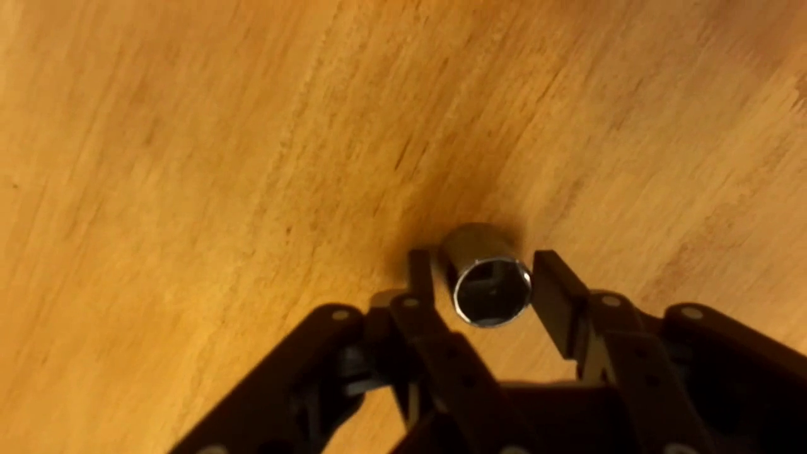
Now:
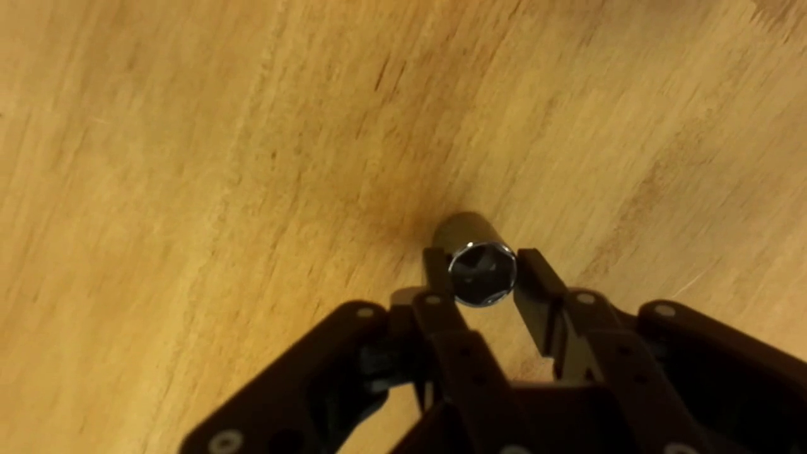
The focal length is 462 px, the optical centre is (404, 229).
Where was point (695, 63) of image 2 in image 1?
[730, 149]
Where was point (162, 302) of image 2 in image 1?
[171, 367]
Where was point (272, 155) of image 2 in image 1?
[287, 230]
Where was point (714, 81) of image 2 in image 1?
[748, 167]
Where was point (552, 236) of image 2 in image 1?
hidden
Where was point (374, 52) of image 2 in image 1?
[396, 132]
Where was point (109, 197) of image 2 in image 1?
[121, 266]
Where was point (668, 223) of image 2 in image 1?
hidden
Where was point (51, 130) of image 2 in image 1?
[66, 201]
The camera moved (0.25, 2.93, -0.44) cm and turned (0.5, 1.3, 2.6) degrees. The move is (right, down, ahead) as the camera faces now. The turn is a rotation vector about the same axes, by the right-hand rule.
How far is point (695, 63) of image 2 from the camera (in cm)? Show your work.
Same point in image 1: (730, 149)
Lens distortion: small
With the camera's turn undone = (730, 149) rotated by (-0.5, -1.3, -2.6) degrees = (710, 140)
Shift in y = 140 − 63 = 77 px
Pixels from centre = 140 − 229 = -89 px
Depth = (focal length × move down − pixels from centre × move ahead) ÷ shift = (462 × 2.93 − (-89) × (-0.44)) ÷ 77 = (1353.66 − 39.16) ÷ 77 = 1314.5 ÷ 77 = 17.1 cm
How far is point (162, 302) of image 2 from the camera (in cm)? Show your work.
Same point in image 1: (171, 367)
Lens distortion: small
With the camera's turn undone = (171, 367) rotated by (-0.5, -1.3, -2.6) degrees = (164, 384)
Shift in y = 384 − 302 = 82 px
Pixels from centre = 384 − 229 = 155 px
Depth = (focal length × move down − pixels from centre × move ahead) ÷ shift = (462 × 2.93 − 155 × (-0.44)) ÷ 82 = (1353.66 − (-68.2)) ÷ 82 = 1421.86 ÷ 82 = 17.3 cm
